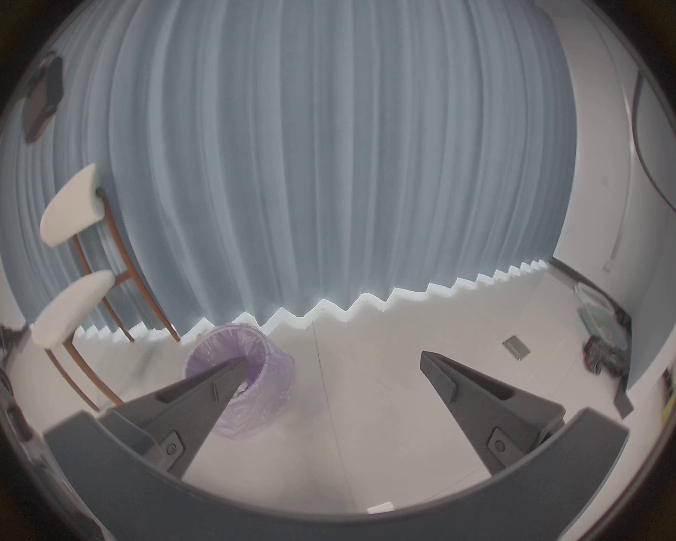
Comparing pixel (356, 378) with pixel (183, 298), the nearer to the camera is pixel (356, 378).
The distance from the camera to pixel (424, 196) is 60.6 centimeters.
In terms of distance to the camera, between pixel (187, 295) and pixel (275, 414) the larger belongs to pixel (187, 295).
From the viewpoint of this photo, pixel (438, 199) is 62.5 centimeters away.
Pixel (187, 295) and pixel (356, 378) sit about 76.7 centimeters from each other.
